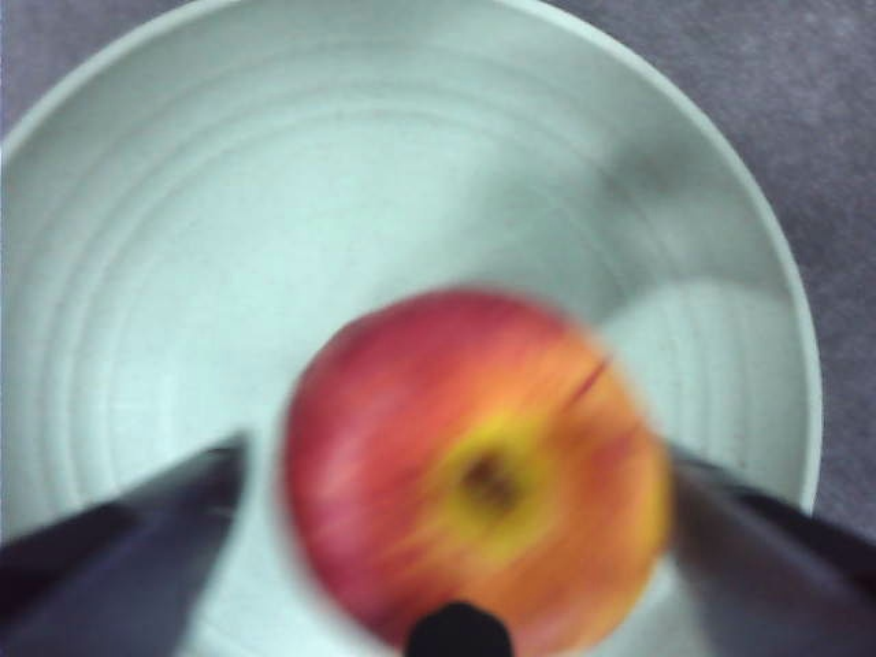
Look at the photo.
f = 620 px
Estimate the apple's position minus the fingertip point, component-wise along the camera axes x right, y forward, z up, in inches.
=> (0.2, -1.6, 0.2)
